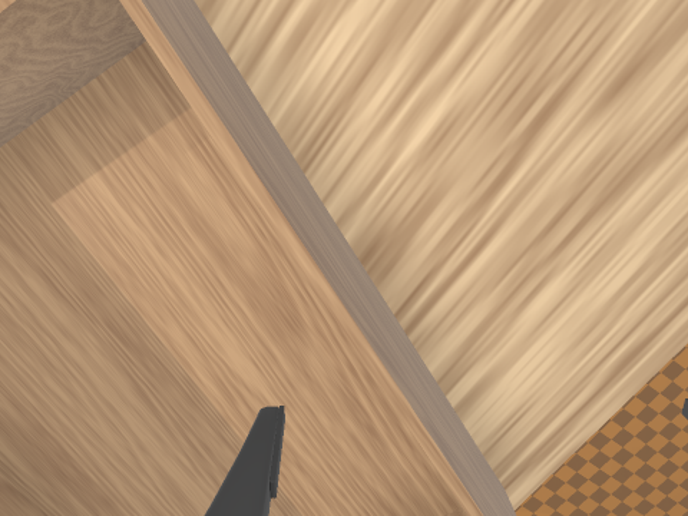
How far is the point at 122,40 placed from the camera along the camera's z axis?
179mm

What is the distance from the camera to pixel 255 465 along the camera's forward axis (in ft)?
0.288

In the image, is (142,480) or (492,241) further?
(142,480)

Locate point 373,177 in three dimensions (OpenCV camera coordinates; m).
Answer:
(0.013, -0.036, 0.220)

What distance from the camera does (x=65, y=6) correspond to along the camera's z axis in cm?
13.0

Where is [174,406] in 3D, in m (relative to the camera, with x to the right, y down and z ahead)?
(-0.086, 0.075, 0.247)

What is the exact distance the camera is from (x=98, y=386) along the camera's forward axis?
243 millimetres

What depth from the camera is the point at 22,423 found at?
24.8 cm

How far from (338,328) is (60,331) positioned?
5.25 inches

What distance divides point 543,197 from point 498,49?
6.7 centimetres

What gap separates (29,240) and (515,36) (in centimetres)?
22.7

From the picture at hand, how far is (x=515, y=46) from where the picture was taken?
8.08 inches

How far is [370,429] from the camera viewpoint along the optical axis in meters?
0.255

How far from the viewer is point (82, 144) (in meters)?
0.207

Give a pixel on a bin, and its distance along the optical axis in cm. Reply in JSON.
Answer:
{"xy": [123, 288], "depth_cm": 22.7}

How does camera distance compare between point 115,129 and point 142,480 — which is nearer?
point 115,129

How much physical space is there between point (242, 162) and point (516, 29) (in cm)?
14.1
